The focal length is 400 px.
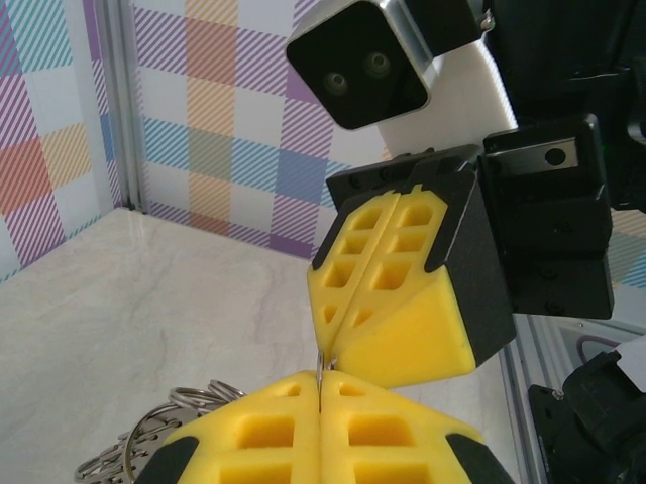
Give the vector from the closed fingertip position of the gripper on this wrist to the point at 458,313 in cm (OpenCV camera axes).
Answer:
(3.7, -1.6, 1.3)

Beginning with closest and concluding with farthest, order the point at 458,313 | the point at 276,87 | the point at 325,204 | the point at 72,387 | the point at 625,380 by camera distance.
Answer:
the point at 458,313, the point at 625,380, the point at 72,387, the point at 276,87, the point at 325,204

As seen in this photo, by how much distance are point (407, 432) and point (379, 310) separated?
41 mm

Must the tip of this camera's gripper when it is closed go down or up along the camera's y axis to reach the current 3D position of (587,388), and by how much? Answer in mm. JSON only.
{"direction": "down", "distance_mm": 109}

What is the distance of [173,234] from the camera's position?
2.329ft

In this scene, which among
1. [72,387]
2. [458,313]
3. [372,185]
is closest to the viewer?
[458,313]

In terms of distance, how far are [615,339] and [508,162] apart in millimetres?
692

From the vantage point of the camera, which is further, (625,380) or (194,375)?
(194,375)

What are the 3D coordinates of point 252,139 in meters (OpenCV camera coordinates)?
(-0.113, -0.183, 0.698)

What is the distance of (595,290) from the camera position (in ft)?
0.43

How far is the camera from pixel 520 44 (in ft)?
0.56

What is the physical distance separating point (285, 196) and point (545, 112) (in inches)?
22.75

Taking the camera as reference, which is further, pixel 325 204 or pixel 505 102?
pixel 325 204

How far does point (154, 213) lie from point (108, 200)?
0.10 metres

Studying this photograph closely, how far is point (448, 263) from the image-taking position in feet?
0.34

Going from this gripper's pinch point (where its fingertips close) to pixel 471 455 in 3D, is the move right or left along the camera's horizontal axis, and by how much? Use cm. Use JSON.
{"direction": "right", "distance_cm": 2.2}

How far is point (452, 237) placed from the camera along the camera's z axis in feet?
0.35

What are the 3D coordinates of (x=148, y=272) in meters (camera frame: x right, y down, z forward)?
(-0.263, 0.046, 0.616)

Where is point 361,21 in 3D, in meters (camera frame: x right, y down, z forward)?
(0.013, -0.067, 0.119)

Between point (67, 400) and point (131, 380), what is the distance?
0.07 meters

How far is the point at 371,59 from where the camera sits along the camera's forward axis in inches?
5.03

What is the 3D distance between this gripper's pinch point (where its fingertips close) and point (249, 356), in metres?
0.44

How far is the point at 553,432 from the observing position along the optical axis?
0.47 metres

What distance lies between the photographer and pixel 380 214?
13.6 centimetres

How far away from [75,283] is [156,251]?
0.429 ft

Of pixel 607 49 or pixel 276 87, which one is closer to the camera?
pixel 607 49

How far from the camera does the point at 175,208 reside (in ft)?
2.68
